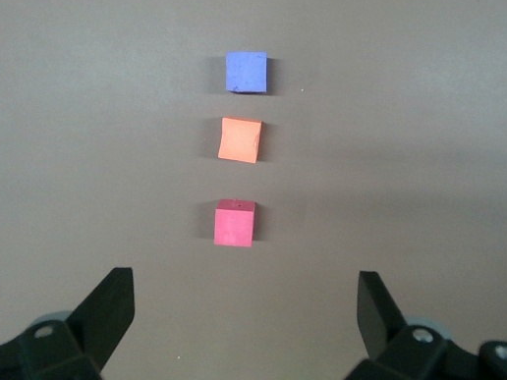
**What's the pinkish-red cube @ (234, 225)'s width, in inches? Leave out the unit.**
2.5

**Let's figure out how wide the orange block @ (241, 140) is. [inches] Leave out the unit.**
2.4

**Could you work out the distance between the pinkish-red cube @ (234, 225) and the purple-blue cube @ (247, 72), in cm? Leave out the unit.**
24.0

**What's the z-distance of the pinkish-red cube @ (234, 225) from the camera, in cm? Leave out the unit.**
60.5

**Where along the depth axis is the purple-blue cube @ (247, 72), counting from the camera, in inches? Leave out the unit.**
22.7

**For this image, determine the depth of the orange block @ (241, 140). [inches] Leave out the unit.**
23.5

